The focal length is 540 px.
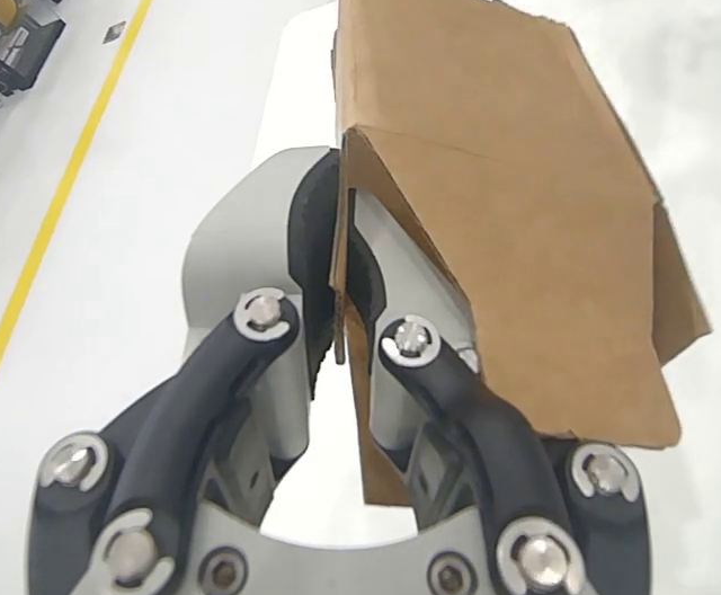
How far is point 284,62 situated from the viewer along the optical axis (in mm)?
694

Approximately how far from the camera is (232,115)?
1.74 metres

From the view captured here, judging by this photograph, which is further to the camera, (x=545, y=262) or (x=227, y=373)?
(x=545, y=262)

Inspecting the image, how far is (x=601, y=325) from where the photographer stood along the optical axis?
10.8 centimetres

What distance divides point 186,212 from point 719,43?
58.49 inches

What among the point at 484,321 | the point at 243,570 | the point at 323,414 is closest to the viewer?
the point at 243,570

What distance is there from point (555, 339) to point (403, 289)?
2.9 centimetres

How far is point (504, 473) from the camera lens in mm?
75

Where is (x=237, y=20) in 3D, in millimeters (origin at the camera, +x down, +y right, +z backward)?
(-1071, -481, -1935)

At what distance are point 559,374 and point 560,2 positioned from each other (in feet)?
1.89

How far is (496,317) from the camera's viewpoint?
0.329 feet

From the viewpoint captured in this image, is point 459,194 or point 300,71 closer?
point 459,194

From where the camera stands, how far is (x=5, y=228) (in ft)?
6.78

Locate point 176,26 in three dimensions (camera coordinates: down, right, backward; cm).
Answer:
(-115.1, -79.2, -211.3)

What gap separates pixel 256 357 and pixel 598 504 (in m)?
0.06

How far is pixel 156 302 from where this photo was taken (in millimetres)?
1577

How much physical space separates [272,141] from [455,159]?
1.869 feet

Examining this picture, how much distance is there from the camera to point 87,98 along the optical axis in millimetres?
2181

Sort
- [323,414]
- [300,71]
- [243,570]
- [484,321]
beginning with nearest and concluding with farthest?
[243,570] < [484,321] < [323,414] < [300,71]

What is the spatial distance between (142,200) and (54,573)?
1871mm

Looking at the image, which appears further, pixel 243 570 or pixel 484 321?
pixel 484 321

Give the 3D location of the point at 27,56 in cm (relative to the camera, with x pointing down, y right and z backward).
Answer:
(-119.8, -169.8, -245.9)

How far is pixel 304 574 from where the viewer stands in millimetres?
68
